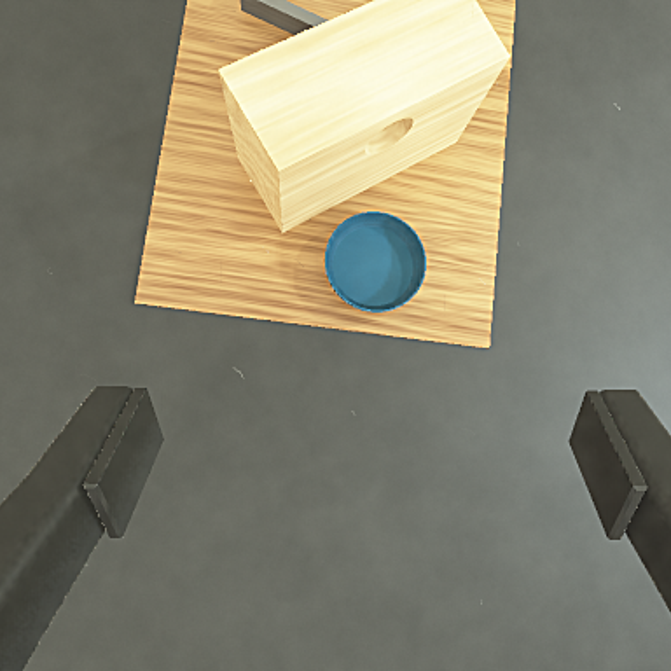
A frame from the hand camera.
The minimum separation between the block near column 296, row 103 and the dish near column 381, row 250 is 0.7 inches.
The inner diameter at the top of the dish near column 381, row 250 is 2.9 inches.
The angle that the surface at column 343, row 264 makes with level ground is 1°.
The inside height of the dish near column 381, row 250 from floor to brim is 0.6 inches.
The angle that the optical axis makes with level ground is 82°.
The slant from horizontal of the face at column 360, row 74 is 0°.
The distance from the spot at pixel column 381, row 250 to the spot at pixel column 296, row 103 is 5.3 inches.
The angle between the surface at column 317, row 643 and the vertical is 90°.
